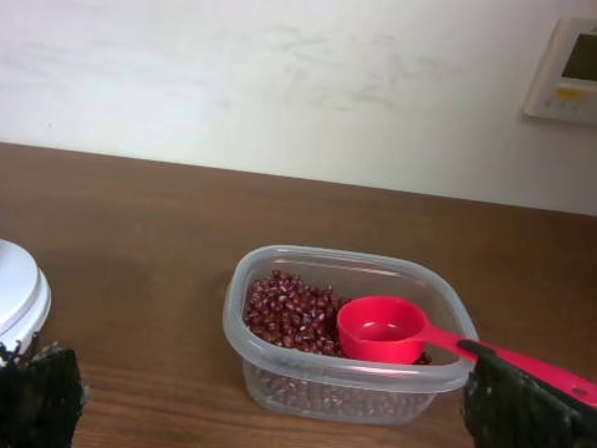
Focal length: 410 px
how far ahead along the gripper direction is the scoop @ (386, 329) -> Looks like 15.9 cm.
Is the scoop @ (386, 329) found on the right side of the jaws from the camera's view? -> yes
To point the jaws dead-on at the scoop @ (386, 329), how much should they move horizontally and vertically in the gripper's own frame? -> Go 7.5 cm right and 11.7 cm down.
